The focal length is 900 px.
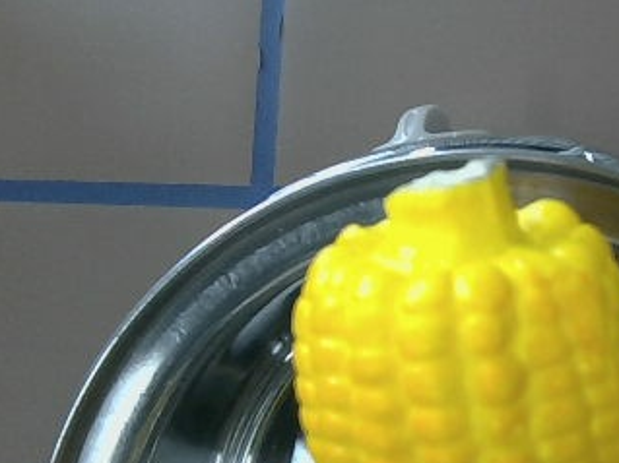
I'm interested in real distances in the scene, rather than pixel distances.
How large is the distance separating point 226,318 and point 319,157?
0.136 metres

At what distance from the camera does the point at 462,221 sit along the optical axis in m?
0.124

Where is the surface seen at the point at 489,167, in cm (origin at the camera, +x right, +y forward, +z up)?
(2.6, 12.7, 0.9)

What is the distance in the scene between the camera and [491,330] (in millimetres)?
117

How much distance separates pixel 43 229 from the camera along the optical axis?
16.21 inches

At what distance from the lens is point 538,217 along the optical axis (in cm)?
13.0

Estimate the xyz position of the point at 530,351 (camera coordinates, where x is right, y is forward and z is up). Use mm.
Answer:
(30, 118, -16)

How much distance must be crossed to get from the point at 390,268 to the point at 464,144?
5.92 inches

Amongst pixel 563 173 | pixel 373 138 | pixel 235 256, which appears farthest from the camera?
pixel 373 138

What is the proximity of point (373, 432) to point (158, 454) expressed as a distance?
0.151 m

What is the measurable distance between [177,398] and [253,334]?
0.028m

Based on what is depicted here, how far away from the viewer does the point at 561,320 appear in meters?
0.119

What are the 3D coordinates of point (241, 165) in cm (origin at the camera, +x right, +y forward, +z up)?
(-2.8, 38.8, 2.7)

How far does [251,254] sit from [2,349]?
0.678 ft

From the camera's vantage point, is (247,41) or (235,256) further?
(247,41)

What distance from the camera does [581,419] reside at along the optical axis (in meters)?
0.120

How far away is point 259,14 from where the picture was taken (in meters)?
0.393

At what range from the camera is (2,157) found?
422mm

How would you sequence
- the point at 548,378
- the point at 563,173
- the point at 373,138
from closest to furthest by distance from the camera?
the point at 548,378 → the point at 563,173 → the point at 373,138

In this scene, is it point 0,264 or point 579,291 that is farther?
point 0,264

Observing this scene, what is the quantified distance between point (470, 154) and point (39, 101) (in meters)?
0.249

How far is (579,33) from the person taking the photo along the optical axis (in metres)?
0.352
